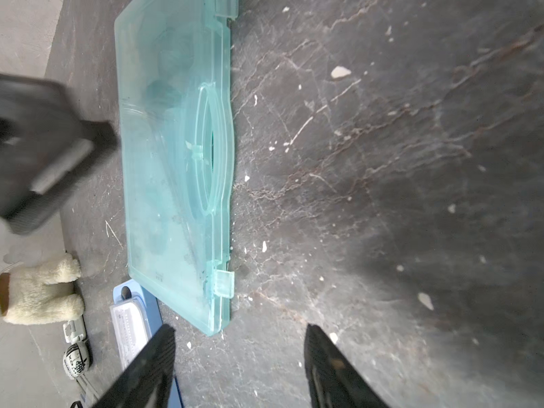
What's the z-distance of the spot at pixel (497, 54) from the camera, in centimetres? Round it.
9 cm
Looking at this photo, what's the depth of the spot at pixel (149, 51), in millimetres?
201 mm
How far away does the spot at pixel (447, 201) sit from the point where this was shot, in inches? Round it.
4 in
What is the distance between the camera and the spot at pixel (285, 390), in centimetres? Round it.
16 cm
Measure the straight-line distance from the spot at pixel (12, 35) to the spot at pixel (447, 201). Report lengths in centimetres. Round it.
76 cm
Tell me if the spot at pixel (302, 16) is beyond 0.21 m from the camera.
no
